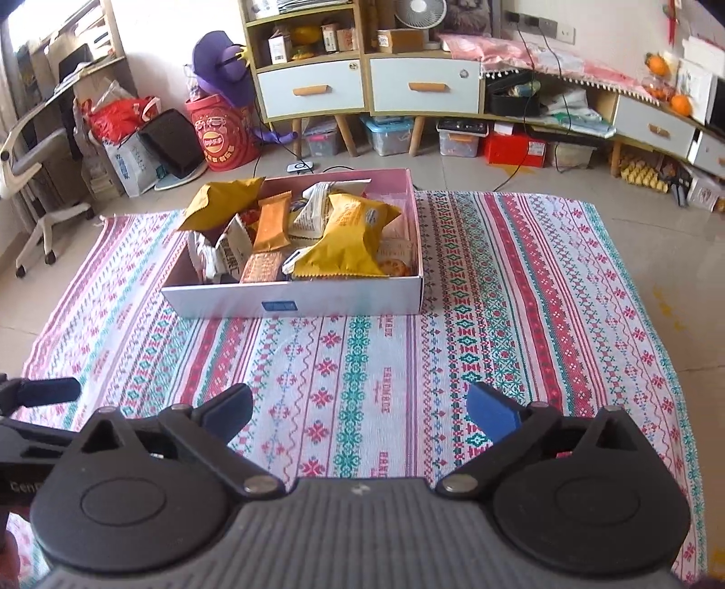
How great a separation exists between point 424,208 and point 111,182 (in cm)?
167.5

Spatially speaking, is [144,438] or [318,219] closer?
[144,438]

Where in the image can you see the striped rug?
(498, 317)

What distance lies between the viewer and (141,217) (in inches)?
18.73

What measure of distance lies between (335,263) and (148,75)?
1.705 metres

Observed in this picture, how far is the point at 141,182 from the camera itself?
4.145 feet

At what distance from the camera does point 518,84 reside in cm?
84.0

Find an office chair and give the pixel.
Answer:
[31,171]

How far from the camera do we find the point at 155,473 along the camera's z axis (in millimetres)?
51

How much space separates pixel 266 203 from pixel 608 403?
0.409 meters

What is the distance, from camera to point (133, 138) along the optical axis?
42.79 inches

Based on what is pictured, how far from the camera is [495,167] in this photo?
1092mm

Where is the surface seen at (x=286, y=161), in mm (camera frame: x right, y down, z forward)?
(-289, -579, 1226)

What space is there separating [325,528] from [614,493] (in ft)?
0.175

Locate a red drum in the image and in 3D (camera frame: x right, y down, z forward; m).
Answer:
(220, 135), at (-0.563, -0.700, 1.156)

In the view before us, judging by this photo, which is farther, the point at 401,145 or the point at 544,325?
the point at 401,145

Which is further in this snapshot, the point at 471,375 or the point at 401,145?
the point at 401,145

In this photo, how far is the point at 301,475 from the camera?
8.46 inches

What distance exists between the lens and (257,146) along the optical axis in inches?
50.77

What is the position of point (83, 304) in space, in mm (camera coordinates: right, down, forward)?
(-389, -5, 356)
